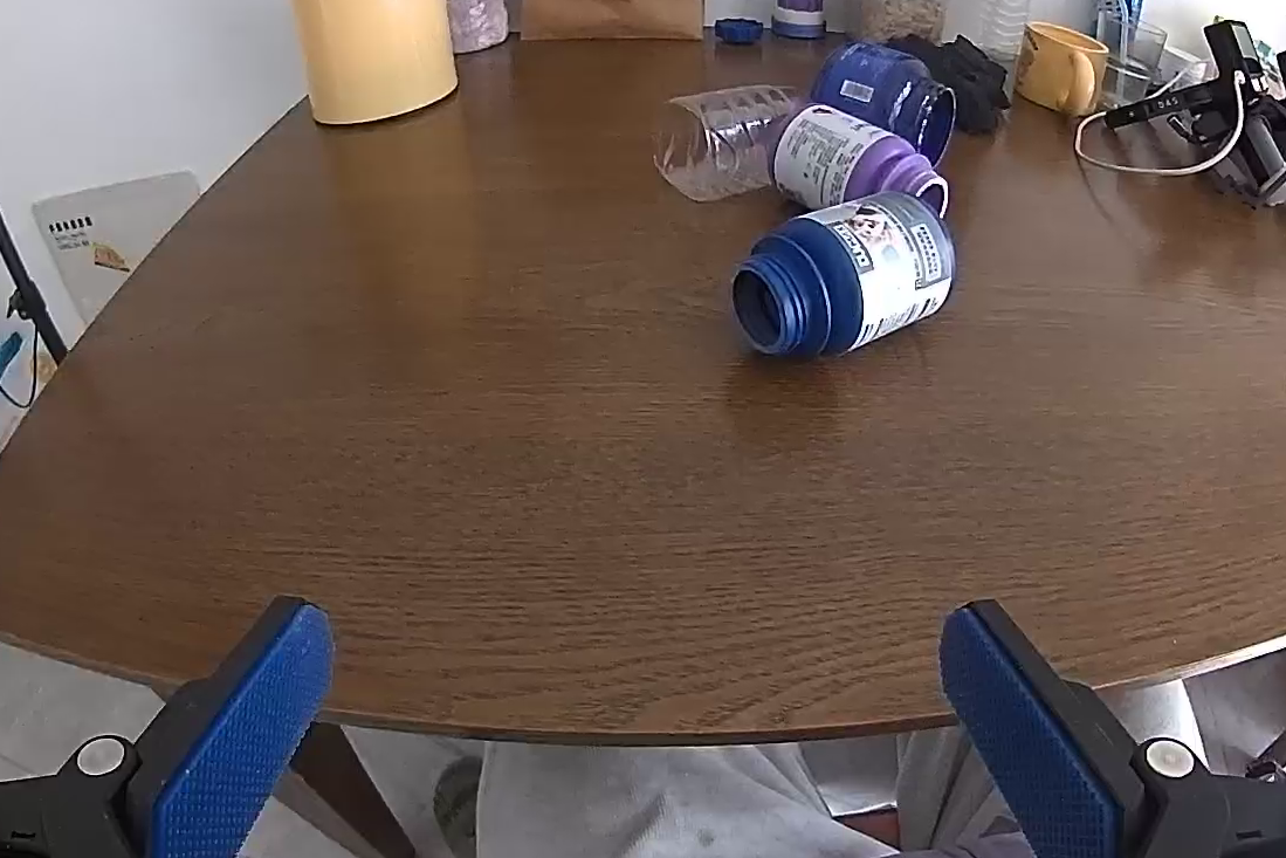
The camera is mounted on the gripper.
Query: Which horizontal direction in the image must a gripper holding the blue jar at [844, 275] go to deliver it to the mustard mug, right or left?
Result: Right.
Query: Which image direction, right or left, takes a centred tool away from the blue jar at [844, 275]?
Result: Left.
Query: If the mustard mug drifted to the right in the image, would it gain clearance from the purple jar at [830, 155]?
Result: Yes.
